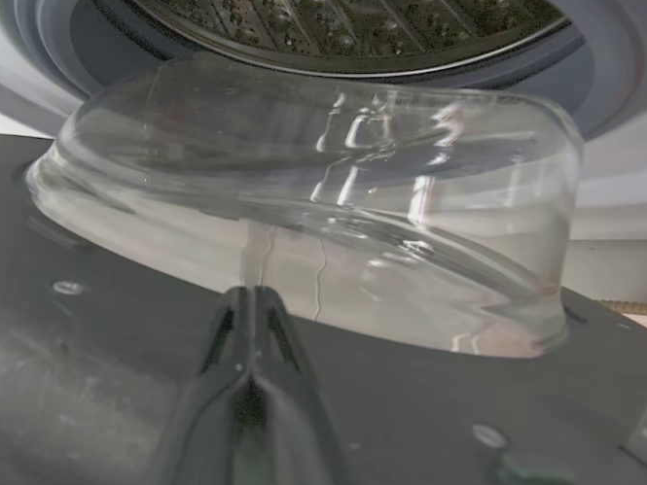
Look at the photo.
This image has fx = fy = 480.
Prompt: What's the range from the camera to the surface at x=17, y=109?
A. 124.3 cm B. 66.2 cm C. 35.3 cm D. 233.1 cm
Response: C

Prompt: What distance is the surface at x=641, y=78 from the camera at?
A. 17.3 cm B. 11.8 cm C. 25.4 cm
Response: C

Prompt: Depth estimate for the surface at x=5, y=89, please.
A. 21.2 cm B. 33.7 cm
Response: B

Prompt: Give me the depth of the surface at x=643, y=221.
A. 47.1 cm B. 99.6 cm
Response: A

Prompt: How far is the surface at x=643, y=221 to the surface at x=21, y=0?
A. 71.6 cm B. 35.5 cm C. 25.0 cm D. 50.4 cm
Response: D

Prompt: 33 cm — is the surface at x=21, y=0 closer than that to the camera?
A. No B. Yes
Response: B

